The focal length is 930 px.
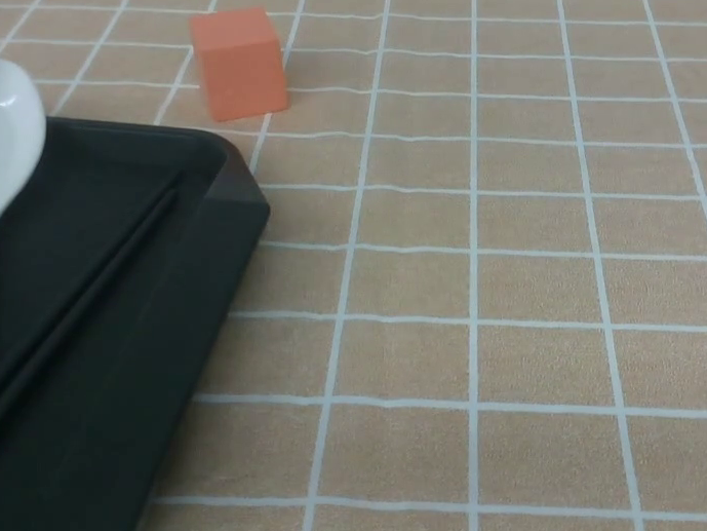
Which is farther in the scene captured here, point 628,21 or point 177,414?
point 628,21

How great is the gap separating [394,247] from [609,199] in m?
0.099

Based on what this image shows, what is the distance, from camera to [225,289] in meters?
0.328

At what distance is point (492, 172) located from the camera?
0.418 metres

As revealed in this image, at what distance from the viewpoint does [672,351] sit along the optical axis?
0.326m

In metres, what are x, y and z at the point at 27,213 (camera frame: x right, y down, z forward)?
(-0.134, -0.021, 0.400)

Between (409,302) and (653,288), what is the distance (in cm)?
9.5

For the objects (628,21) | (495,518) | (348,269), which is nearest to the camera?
(495,518)

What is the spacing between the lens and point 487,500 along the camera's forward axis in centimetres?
28.1

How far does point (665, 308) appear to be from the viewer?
0.344 m

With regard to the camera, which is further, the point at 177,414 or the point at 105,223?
the point at 105,223

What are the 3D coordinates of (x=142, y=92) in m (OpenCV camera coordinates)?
(-0.105, -0.086, 0.482)

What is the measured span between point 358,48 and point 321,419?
0.869 ft

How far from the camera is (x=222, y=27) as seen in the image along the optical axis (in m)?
0.456

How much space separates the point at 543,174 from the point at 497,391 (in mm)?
137

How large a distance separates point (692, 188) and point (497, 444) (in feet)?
0.568

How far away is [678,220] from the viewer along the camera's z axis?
1.262 ft

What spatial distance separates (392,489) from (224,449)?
57 millimetres

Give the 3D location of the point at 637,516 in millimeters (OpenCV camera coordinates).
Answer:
(86, 76, 273)

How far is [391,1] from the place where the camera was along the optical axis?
1.836ft

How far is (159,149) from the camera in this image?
42.3 cm

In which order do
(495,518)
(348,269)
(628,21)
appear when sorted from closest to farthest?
(495,518) → (348,269) → (628,21)

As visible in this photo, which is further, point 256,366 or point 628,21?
point 628,21
